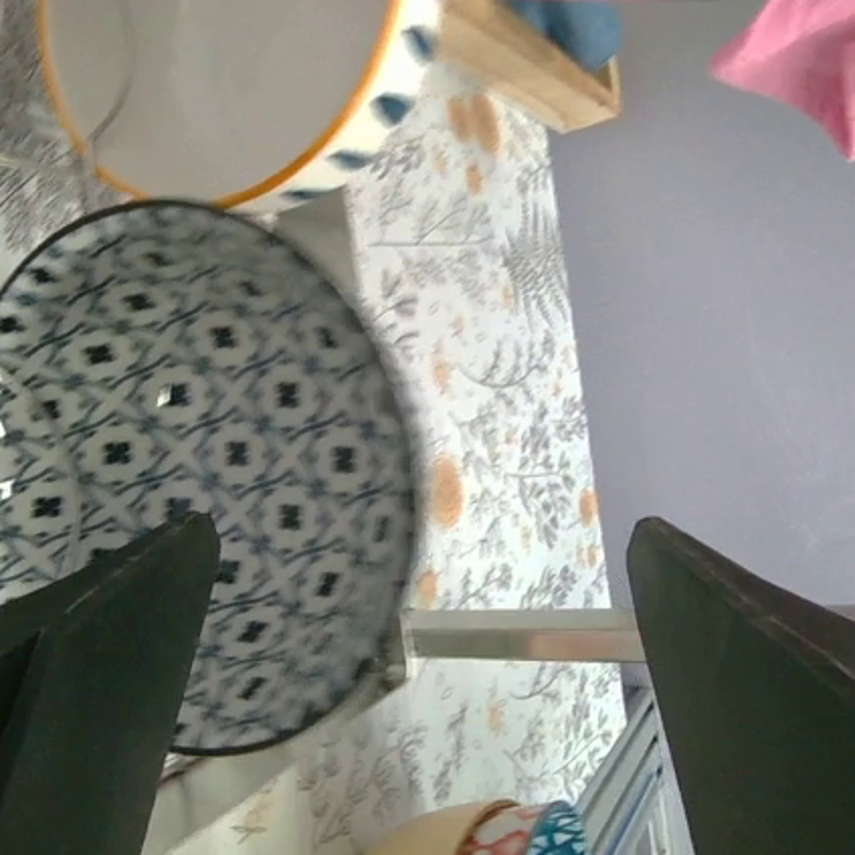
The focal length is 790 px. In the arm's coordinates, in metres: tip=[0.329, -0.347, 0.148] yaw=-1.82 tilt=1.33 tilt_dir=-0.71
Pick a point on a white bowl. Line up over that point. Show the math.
White bowl: pixel (235, 51)
Going straight down, the gripper lands at: (65, 504)
Error right in the image: about 0.024 m
Error up in the image: about 0.132 m
Image right, in the arm's axes = (cos(yaw), sin(yaw)) = (cos(-1.82), sin(-1.82)) = (-0.247, -0.969)
Image up, in the arm's axes = (-sin(yaw), cos(yaw)) = (0.969, -0.247)
Move = error right * image right + error up * image up = 0.024 * (-0.247, -0.969) + 0.132 * (0.969, -0.247) = (0.122, -0.056) m
Goal = tip + move = (0.329, -0.347) + (0.122, -0.056) = (0.451, -0.403) m
Distance to move = sqrt(0.122^2 + (-0.056)^2) = 0.134 m
Lined up to begin with (within 0.02 m)? 0.134 >= 0.02, so no
